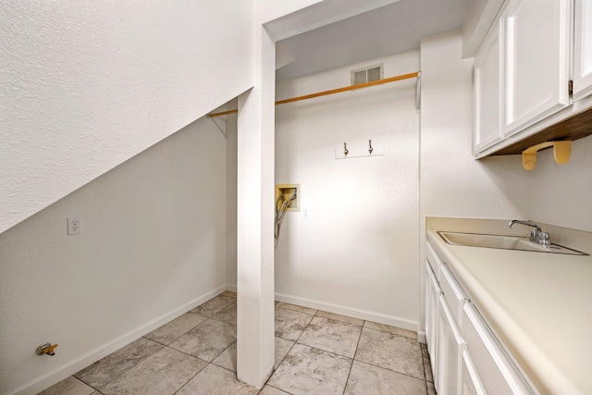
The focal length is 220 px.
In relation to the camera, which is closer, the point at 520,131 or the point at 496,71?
the point at 520,131

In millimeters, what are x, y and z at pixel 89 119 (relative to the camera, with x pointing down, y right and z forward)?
(-245, -653, 693)

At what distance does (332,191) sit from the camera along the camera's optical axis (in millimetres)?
2244

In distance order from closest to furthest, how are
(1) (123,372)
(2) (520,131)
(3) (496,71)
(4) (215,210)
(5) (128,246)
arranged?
(2) (520,131) < (3) (496,71) < (1) (123,372) < (5) (128,246) < (4) (215,210)

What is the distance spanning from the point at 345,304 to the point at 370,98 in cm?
203

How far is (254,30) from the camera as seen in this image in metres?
1.36

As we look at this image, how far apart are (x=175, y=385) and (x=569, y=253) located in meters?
2.34

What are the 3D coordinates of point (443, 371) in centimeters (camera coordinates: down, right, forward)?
(84, 72, 106)

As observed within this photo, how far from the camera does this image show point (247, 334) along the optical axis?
140cm

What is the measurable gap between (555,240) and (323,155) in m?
1.73

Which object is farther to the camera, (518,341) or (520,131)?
(520,131)

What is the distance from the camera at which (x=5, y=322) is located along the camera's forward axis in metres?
1.24

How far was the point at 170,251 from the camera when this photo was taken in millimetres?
2164

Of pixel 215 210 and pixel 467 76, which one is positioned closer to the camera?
pixel 467 76

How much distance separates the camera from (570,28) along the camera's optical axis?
706mm

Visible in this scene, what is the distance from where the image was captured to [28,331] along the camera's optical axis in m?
1.32

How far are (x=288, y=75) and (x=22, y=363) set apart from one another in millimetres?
2973

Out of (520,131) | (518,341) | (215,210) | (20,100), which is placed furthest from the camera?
(215,210)

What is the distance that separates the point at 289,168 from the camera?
8.06ft

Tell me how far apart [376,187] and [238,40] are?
1566 millimetres

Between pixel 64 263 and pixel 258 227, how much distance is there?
4.36 feet

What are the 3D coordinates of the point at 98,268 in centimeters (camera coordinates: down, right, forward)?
(53, -146, 162)

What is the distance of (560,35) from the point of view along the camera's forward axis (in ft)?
2.39
